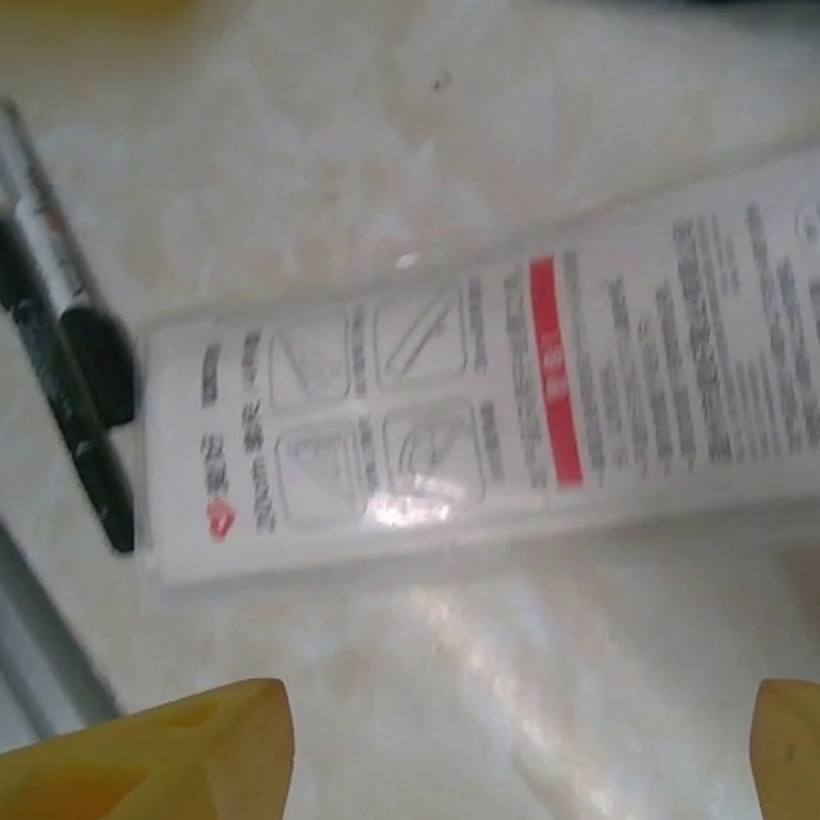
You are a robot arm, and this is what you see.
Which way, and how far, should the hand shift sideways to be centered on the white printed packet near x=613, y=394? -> 2.1 cm to the right.
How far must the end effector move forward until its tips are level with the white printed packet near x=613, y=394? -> 8.5 cm.
